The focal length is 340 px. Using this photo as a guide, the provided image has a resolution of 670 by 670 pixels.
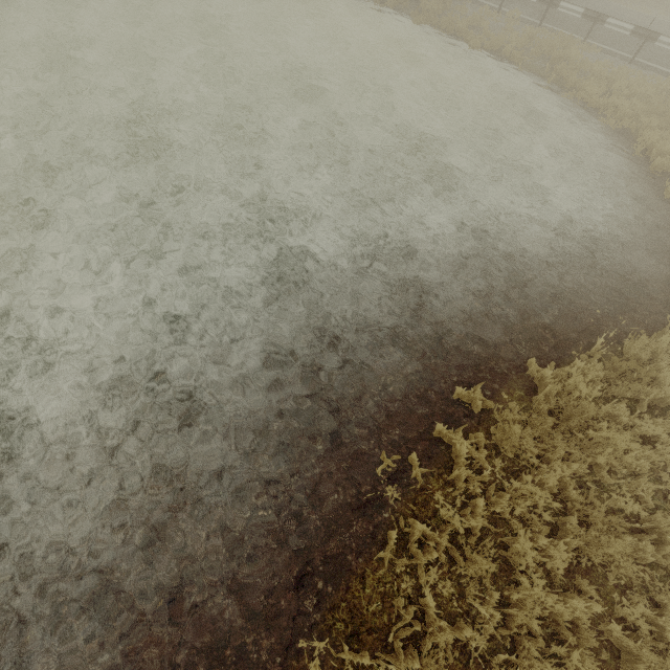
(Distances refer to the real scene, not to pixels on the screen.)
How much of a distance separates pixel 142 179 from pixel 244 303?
4433 mm

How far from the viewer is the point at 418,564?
4.04m

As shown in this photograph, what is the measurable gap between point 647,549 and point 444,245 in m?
5.73

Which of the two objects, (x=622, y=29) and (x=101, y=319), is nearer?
(x=101, y=319)

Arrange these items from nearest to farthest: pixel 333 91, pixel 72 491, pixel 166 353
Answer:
pixel 72 491, pixel 166 353, pixel 333 91

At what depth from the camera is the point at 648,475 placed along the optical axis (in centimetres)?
490

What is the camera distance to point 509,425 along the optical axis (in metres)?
4.63

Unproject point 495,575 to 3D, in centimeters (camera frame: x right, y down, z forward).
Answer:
(195, 292, 407)

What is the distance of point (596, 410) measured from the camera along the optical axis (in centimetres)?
491

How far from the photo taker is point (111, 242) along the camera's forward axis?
21.6 feet

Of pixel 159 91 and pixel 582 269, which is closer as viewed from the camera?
pixel 582 269

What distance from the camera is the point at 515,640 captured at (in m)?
3.77

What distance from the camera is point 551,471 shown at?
436 cm

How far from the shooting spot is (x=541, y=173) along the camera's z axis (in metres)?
9.20

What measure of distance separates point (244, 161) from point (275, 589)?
28.5ft

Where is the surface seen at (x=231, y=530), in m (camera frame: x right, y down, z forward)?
(-1.26, 2.39, 4.11)

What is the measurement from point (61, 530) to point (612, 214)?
40.6 ft

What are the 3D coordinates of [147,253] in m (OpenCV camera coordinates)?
(-3.63, -1.57, 6.47)

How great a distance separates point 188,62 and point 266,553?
14209 millimetres

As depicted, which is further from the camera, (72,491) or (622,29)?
(622,29)

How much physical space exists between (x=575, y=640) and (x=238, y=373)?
506cm

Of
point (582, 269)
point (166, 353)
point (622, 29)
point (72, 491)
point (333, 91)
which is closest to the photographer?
point (72, 491)

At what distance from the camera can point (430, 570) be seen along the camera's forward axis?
13.3 feet
